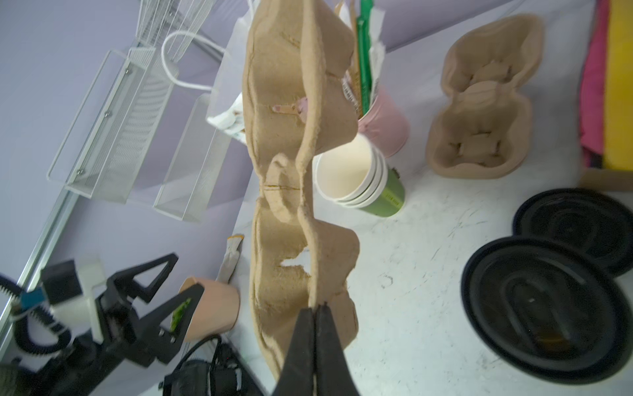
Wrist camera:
Let me know the depth of the black round lid at column 548, row 311. Use centimeters.
Answer: 14.8 centimeters.
Need to know how long the brown pulp cup carrier at column 478, row 145 is before moving on. Use centimeters.
Answer: 21.2 centimeters.
What is the distance between the brown pulp cup carrier at column 478, row 145 and the black round lid at column 548, row 311, measured point to point, in centimeters?
Answer: 21.9 centimeters.
If I'm looking through this camera, how far away is the brown pulp cup carrier at column 478, row 145, in centimeters?
Answer: 30.6 centimeters.
